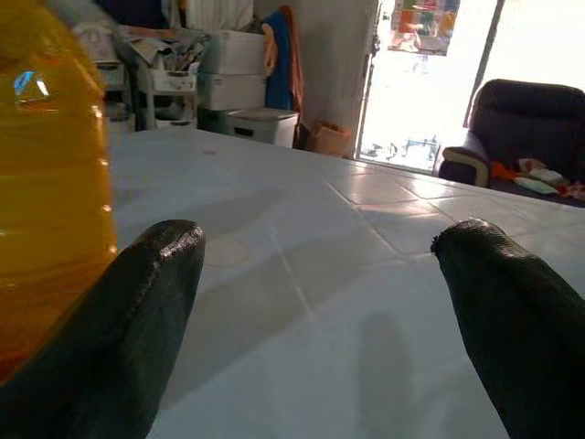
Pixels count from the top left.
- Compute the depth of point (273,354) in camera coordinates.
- 205mm
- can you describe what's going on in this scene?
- two dark gripper fingers reach out over a pale, shiny floor, with a see-through yellow-orange object close by on the left. further back there are stacked bins, shelves full of stuff and some hanging cloth. bright light comes in through an opening near a dark armchair with a few colorful fabrics on its seat.
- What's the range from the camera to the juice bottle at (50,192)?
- 126mm
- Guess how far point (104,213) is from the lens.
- 145mm
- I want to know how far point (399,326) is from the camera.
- 236mm
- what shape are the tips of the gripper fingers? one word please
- rounded
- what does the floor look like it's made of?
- it looks like it's made of smooth, pale tiles.
